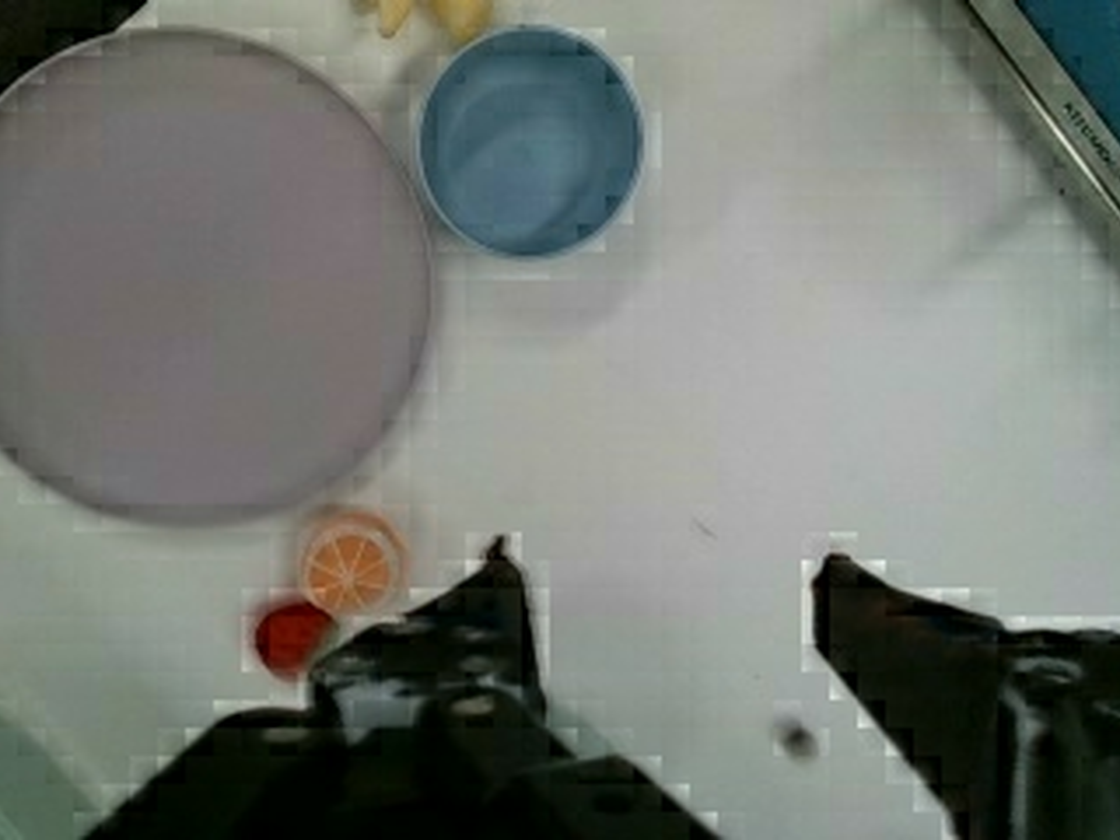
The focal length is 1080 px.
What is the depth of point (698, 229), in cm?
52.6
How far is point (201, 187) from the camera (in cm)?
51.7
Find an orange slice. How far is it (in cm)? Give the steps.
Position in the image: (355, 551)
Opposite edges: (302, 563), (400, 563)
Apparent size = 400 - 302 = 98 px
Actual size ≈ 4.7 cm
Depth = focal length * actual size / apparent size = 1080 * 4.7 / 98 = 51.8 cm
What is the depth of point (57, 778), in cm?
52.6
